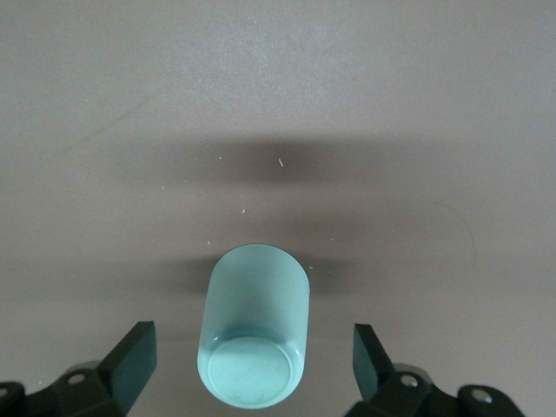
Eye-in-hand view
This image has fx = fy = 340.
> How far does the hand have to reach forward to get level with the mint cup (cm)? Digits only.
0.9
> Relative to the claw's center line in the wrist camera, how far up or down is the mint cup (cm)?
up: 0.3
